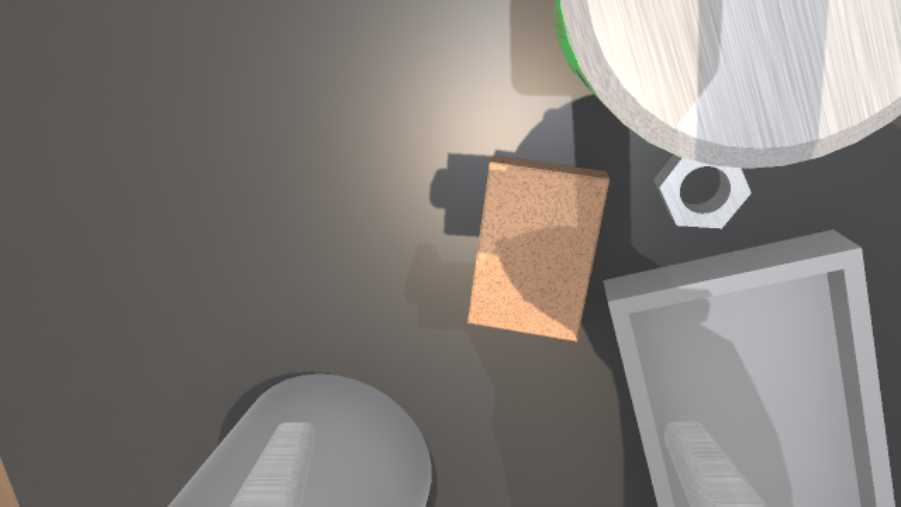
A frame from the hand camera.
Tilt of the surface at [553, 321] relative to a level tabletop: 0 deg
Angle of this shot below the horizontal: 70 deg
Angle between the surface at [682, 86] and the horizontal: 0 deg
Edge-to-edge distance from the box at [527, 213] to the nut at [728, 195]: 17 mm
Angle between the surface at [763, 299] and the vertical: 90 deg
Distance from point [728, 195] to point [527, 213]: 67 mm
